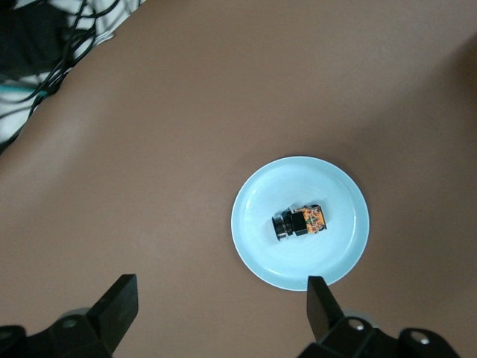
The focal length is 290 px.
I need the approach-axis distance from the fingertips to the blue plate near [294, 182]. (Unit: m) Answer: 0.242 m
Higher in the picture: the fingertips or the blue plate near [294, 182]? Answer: The blue plate near [294, 182]
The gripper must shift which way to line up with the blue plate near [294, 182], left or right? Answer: Right
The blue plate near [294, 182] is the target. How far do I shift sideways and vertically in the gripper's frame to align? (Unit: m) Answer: Right 0.084 m and up 0.041 m
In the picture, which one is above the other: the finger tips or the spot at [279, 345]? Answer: The finger tips
